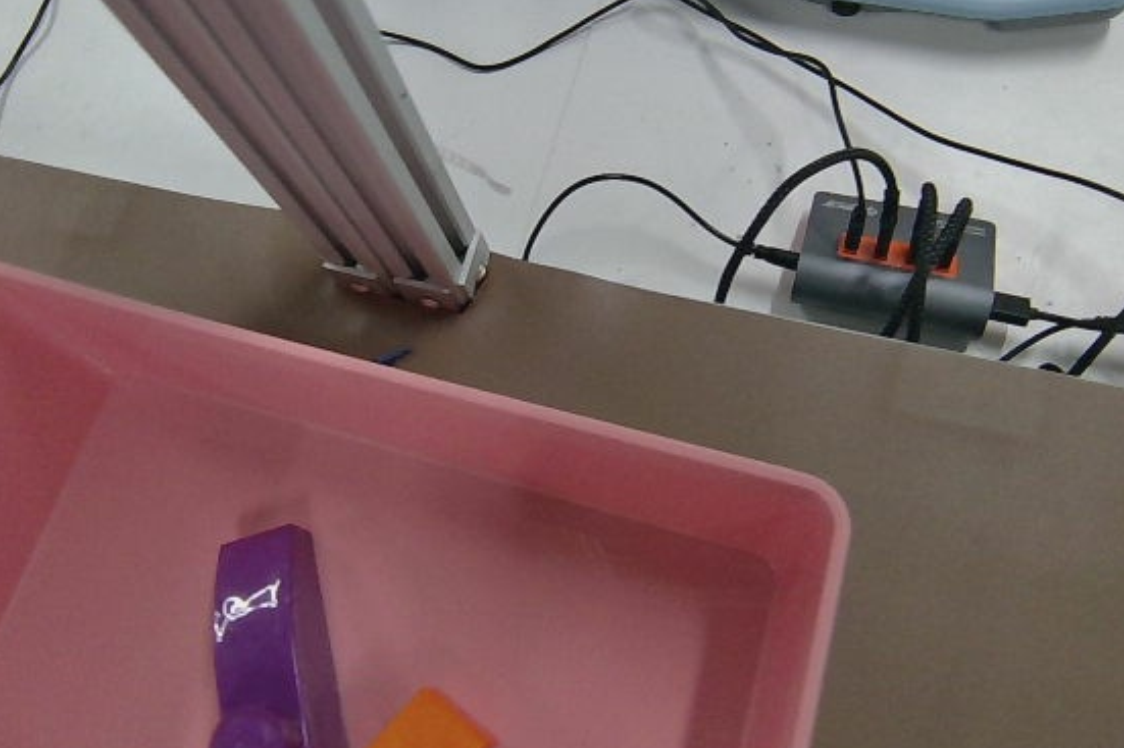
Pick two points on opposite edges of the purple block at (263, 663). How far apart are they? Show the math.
Physical span ~ 4.3 cm
Edges: (215, 672), (331, 652)
Span in pixels = sqrt((331 - 215)**2 + (672 - 652)**2) = 118 px
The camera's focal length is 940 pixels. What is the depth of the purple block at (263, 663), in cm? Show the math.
Distance from the camera = focal length * physical span / span in pixels = 940 * 4.3 / 118 = 34.3 cm
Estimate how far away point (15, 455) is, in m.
0.38
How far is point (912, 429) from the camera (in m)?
0.37
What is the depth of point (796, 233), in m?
0.52
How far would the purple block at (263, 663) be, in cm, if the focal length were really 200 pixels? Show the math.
Distance from the camera = focal length * physical span / span in pixels = 200 * 4.3 / 118 = 7.3 cm
